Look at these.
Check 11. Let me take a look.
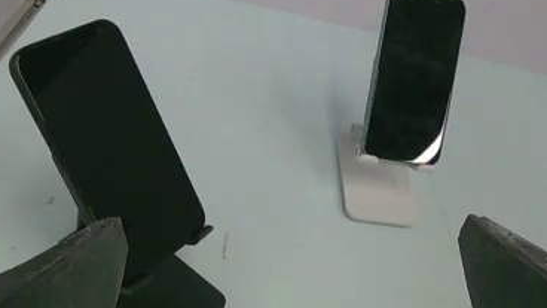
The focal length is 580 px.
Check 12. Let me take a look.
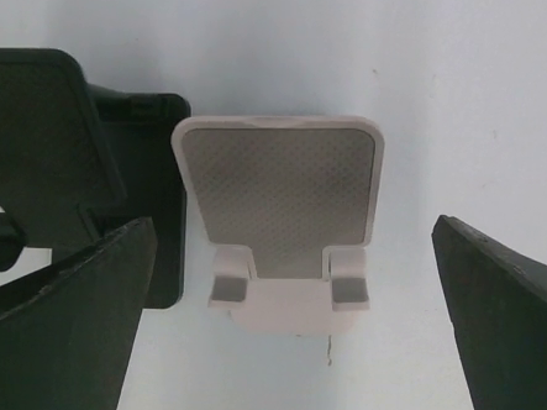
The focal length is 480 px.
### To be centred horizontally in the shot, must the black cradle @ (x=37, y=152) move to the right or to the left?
right

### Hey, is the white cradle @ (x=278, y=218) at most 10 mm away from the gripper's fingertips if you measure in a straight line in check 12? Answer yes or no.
no

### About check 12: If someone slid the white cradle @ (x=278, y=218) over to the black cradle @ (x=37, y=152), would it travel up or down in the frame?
up

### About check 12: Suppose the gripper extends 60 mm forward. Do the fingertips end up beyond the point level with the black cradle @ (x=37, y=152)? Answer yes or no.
yes

